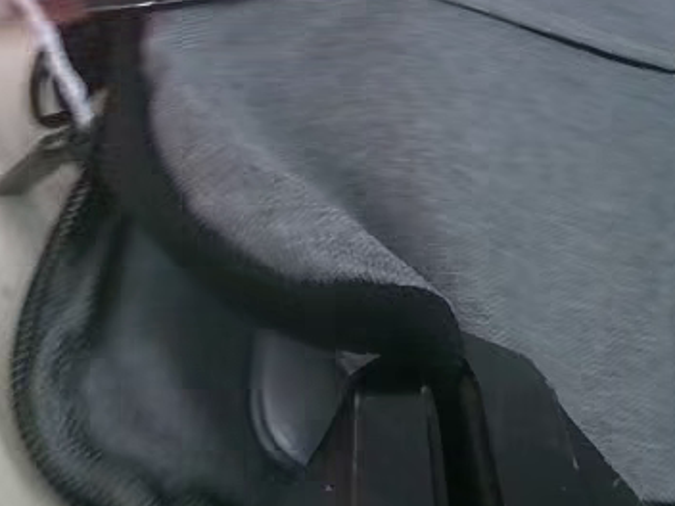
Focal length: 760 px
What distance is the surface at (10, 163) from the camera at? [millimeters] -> The depth is 151mm.
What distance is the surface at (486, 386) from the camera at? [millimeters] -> The depth is 73mm.
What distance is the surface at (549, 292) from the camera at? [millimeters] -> The depth is 118mm.
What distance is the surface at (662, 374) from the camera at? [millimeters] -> The depth is 125mm.
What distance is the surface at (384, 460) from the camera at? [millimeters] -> The depth is 65mm.
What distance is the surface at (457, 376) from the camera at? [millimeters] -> The depth is 76mm.
